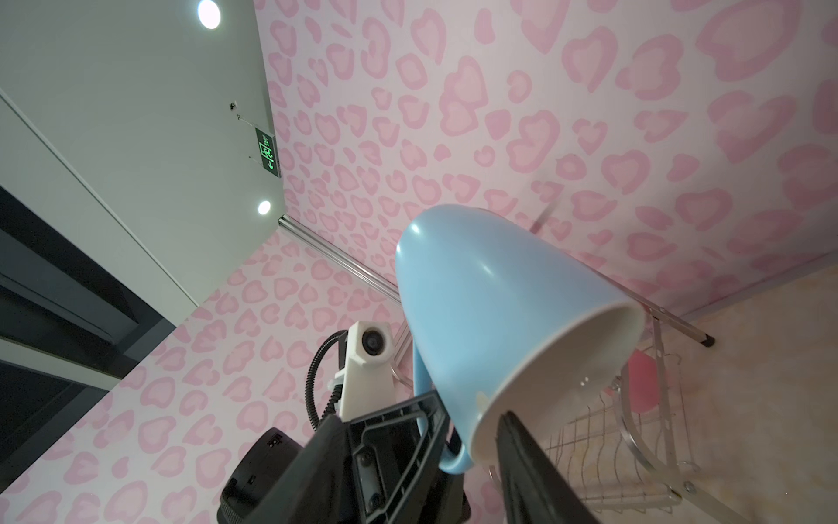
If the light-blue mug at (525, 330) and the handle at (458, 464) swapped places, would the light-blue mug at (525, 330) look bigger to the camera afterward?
No
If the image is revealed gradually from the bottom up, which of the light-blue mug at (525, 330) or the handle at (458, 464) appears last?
The light-blue mug
